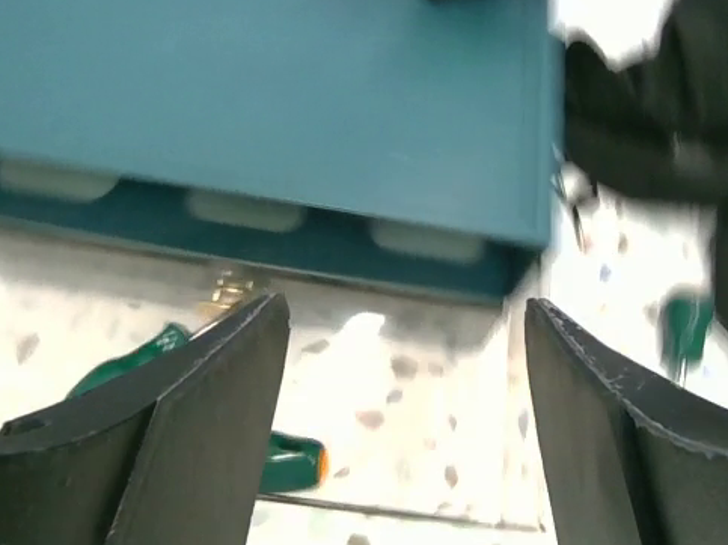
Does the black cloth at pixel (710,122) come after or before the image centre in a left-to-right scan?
after
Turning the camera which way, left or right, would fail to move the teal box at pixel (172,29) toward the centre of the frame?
right
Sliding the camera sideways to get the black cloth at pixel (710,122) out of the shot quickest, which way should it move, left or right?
left
